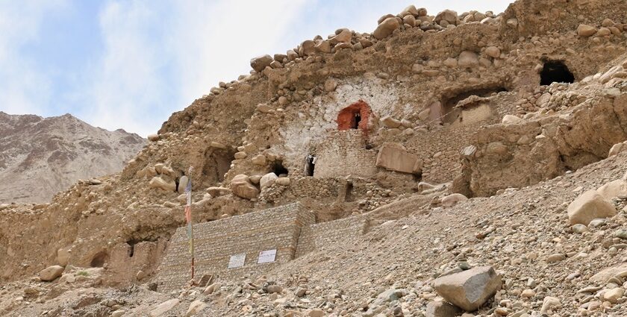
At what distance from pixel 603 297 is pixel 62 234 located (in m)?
18.5

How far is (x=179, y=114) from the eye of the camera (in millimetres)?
23984

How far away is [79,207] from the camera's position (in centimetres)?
2178

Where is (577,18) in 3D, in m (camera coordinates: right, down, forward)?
(6.68, -3.56, 19.06)

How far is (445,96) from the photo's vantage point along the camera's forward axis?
19.6 meters

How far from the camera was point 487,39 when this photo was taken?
19.8 m

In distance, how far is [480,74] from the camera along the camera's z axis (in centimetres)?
1938

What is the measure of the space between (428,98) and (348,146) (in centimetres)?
296

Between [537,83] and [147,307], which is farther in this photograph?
[537,83]

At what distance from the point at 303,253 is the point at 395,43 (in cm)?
911

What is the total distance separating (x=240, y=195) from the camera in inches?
708

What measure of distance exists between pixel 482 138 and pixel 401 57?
313 inches

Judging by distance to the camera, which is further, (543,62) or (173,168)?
(173,168)

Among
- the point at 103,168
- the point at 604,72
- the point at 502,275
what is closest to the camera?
the point at 502,275

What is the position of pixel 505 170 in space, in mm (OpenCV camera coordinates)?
(3253, 202, 12734)

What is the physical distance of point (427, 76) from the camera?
20203mm

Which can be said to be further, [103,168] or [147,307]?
[103,168]

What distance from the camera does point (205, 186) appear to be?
71.4 ft

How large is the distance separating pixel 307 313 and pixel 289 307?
1.48ft

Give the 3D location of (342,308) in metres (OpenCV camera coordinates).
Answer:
(0.34, 1.71, 8.56)

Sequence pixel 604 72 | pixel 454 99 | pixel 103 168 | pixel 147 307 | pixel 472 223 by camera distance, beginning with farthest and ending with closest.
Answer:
pixel 103 168 → pixel 454 99 → pixel 604 72 → pixel 147 307 → pixel 472 223

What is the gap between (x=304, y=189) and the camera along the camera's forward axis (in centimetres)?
1708

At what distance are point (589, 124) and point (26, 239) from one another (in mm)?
17289
